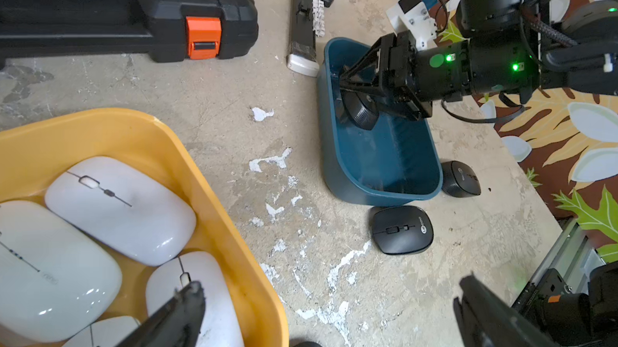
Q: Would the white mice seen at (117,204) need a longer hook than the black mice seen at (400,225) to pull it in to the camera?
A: no
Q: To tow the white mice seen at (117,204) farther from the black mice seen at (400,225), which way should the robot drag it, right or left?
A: left
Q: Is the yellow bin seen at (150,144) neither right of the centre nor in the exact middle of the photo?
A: yes
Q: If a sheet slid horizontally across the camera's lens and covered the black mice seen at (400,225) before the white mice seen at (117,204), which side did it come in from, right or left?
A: right
